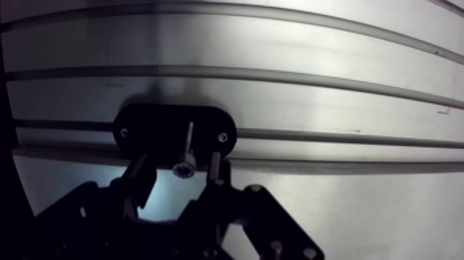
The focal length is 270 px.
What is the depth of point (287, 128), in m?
0.221
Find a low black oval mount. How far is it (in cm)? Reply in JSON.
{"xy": [150, 126], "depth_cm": 20.8}
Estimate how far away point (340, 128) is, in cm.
22.2
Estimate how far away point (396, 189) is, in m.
0.242
